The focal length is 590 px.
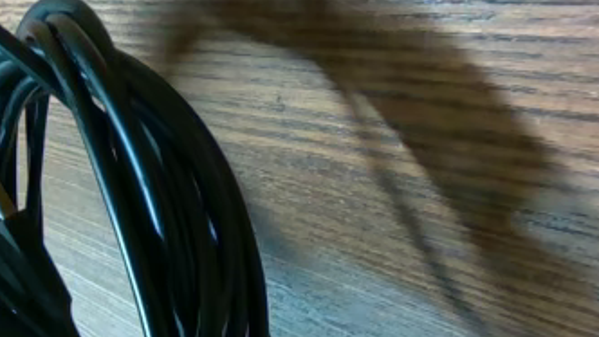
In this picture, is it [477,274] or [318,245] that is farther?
[318,245]

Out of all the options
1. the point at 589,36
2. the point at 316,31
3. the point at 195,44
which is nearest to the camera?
the point at 589,36

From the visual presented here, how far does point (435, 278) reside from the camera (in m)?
0.118

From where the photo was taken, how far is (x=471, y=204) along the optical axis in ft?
0.345

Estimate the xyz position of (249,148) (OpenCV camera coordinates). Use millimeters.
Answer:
(-12, -4, 132)

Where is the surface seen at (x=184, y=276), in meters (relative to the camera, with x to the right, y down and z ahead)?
(-0.017, 0.016, 0.084)

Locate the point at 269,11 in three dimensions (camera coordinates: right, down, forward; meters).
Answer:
(-0.006, -0.029, 0.111)

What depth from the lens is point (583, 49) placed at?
0.084 m

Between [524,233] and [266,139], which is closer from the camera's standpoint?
[524,233]

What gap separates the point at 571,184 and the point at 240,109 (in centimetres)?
6.4

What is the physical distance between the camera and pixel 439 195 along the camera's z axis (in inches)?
4.26

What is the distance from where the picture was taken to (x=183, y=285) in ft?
0.274

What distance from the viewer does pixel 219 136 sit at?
0.136m

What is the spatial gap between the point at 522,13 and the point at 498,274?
45 mm

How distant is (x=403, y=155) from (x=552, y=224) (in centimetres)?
2.5

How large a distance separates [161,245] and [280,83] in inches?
1.88

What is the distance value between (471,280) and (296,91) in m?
0.047

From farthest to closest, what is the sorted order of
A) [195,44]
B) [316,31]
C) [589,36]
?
1. [195,44]
2. [316,31]
3. [589,36]

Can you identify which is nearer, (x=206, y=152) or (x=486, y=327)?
(x=206, y=152)

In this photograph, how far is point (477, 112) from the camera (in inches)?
3.82

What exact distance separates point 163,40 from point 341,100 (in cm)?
4.8

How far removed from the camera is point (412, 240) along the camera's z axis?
117 mm

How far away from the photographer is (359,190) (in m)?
0.118
